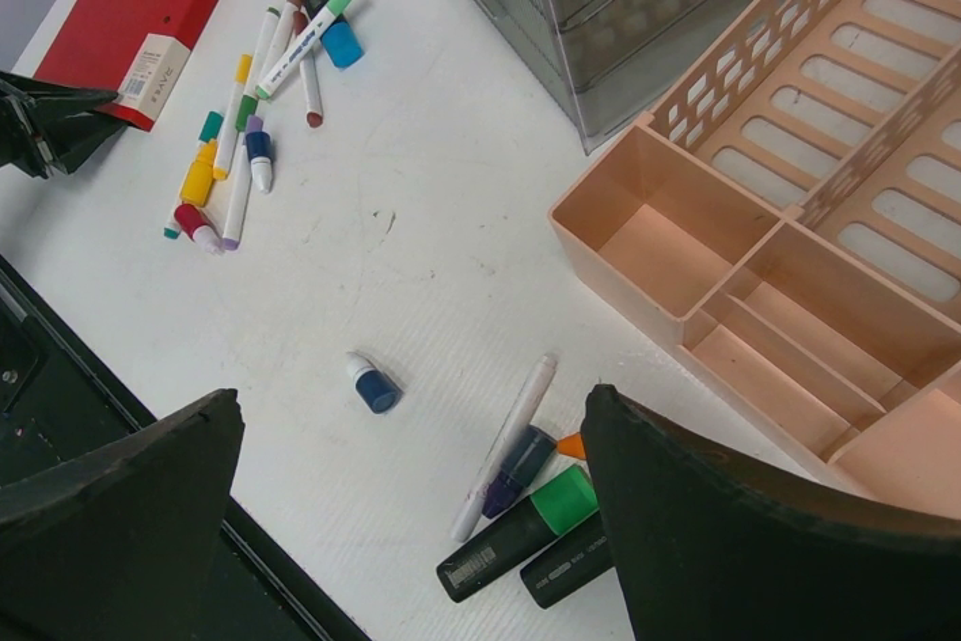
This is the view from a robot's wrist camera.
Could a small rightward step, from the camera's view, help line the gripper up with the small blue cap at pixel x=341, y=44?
no

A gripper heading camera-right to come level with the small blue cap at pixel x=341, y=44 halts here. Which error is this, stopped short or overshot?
overshot

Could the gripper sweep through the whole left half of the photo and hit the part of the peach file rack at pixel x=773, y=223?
no

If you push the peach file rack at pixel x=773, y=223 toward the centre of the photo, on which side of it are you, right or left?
right

